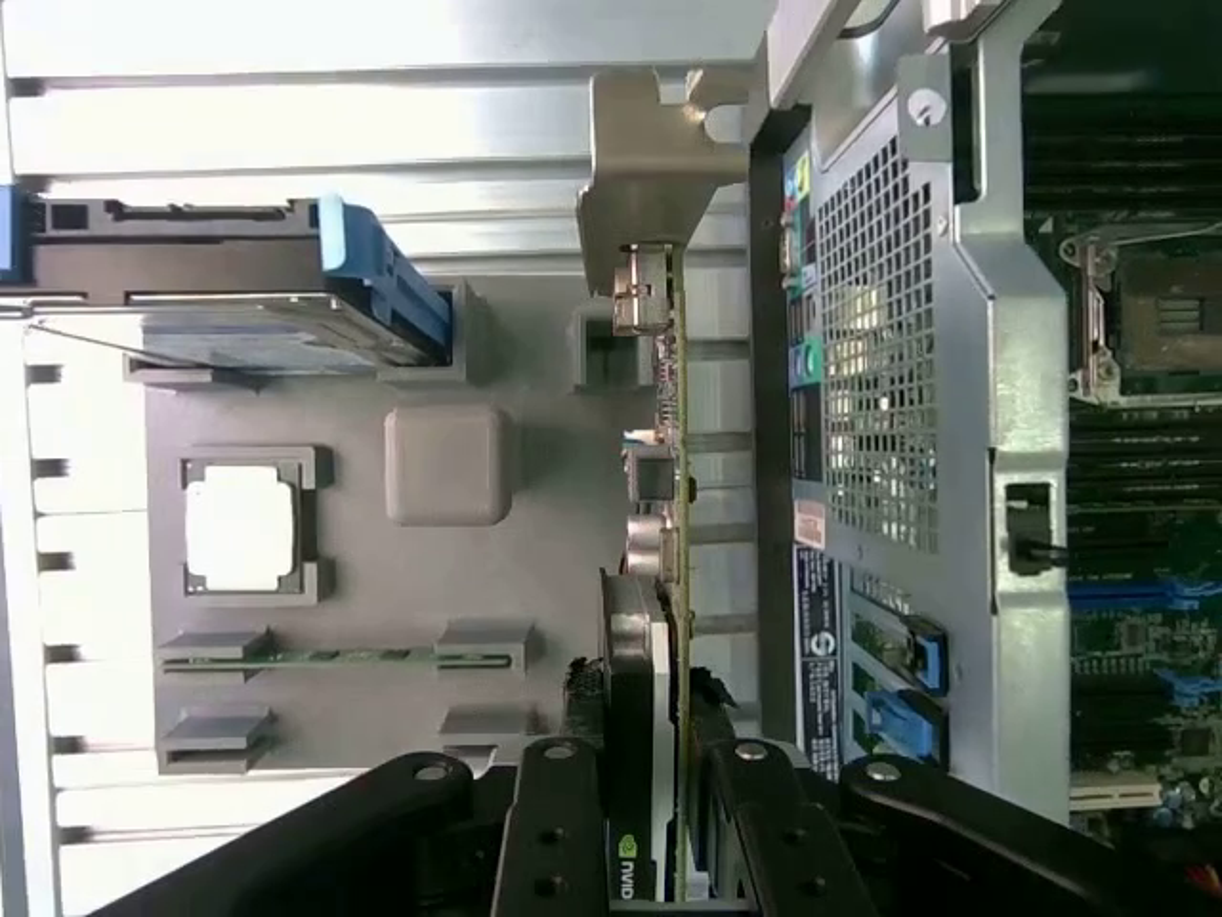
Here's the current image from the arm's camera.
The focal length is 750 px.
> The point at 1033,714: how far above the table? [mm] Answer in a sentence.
Measured up from the table, the point at 1033,714 is at 155 millimeters.
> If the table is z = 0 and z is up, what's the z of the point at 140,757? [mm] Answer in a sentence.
The point at 140,757 is 0 millimeters above the table.
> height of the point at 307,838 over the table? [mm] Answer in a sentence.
Measured up from the table, the point at 307,838 is at 235 millimeters.
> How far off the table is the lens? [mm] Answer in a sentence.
The camera is 317 millimeters above the table.
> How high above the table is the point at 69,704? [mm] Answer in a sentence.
Relative to the table, the height of the point at 69,704 is 0 millimeters.
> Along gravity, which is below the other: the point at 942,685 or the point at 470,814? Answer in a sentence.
The one that's lower is the point at 942,685.
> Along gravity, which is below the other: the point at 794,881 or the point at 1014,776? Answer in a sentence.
The one that's lower is the point at 1014,776.
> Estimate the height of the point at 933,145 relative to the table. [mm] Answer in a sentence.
Relative to the table, the height of the point at 933,145 is 143 millimeters.
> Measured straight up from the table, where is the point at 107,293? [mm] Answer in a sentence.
Relative to the table, the height of the point at 107,293 is 154 millimeters.
